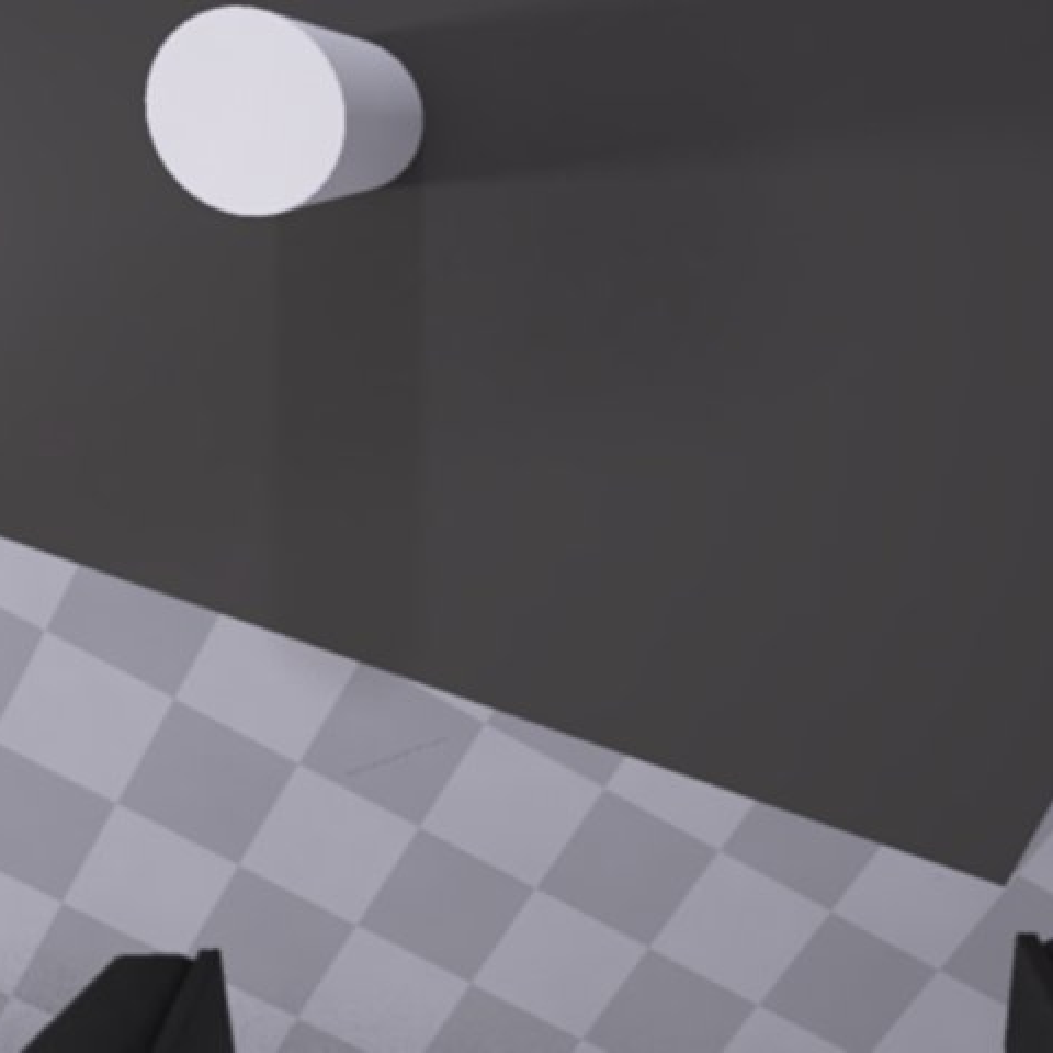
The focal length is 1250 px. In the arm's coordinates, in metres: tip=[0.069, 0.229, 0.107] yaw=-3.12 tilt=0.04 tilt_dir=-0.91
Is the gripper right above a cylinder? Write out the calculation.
Cylinder: at (279, 112)
Going straight down, the gripper lands at: (628, 428)
Error right in the picture ≈ -0.052 m
Error up in the picture ≈ 0.066 m
Picture right, in the arm's axes = (cos(yaw), sin(yaw)) = (cos(-3.12), sin(-3.12)) = (-1.000, -0.022)
Picture up, in the arm's axes = (-sin(yaw), cos(yaw)) = (0.022, -1.000)
Move = error right × picture right + error up × picture up = -0.052 × (-1.000, -0.022) + 0.066 × (0.022, -1.000) = (0.053, -0.065) m
Target = tip + move = (0.069, 0.229) + (0.053, -0.065) = (0.122, 0.164) m
Distance to move = √(0.053² + (-0.065)²) = 0.084 m
Lined up (within 0.02 m)? 0.084 ≥ 0.02, so no
